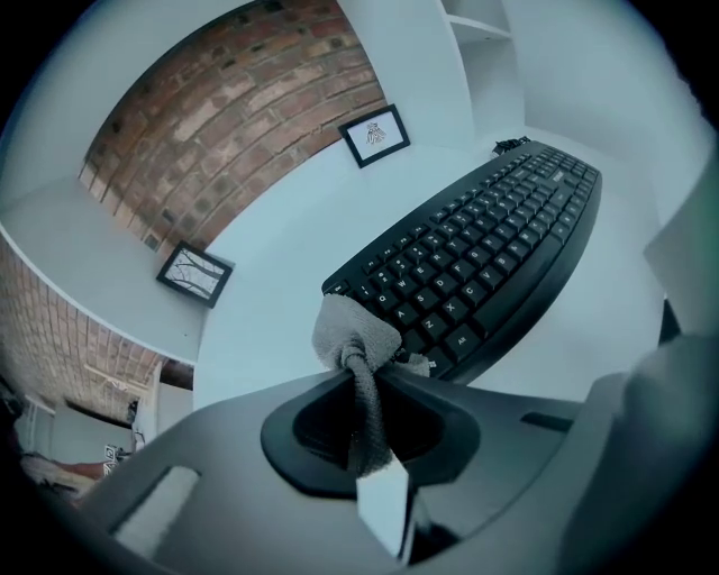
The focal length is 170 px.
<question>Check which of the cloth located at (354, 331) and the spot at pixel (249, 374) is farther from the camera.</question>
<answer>I think the spot at pixel (249, 374).</answer>
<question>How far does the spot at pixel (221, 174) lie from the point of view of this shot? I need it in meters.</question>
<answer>The camera is 0.308 m from the spot at pixel (221, 174).</answer>
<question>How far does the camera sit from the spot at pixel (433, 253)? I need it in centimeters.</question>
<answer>I'd say 14.2 cm.</answer>
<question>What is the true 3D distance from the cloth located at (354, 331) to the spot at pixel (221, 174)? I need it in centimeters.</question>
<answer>About 50.5 cm.</answer>
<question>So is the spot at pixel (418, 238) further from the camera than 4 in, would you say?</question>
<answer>Yes</answer>
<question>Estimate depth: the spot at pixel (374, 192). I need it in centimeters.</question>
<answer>Roughly 27.7 cm from the viewpoint.</answer>
